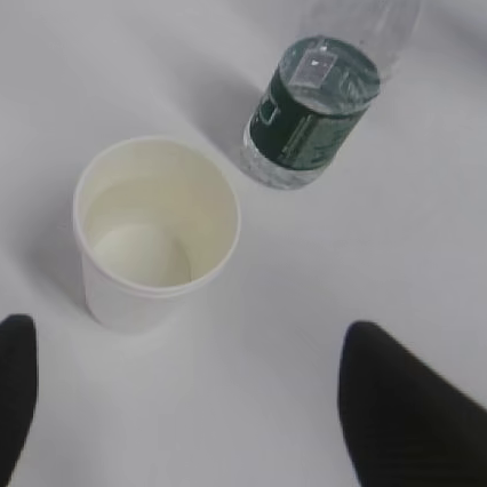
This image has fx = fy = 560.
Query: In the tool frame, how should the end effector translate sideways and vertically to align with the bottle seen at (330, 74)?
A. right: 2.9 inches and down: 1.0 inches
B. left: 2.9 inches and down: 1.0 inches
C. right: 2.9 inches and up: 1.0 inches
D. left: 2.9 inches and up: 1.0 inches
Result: C
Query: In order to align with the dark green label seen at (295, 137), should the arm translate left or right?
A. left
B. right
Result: B
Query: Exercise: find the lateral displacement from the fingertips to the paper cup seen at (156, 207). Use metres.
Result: Left: 0.017 metres
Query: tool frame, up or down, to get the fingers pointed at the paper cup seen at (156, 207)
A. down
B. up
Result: A
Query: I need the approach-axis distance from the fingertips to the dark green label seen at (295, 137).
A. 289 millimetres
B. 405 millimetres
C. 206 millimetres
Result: C
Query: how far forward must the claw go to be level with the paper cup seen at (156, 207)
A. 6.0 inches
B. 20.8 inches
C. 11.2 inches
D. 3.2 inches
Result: A
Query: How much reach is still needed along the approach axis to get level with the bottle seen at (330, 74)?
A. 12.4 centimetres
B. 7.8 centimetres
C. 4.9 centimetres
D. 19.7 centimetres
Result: D
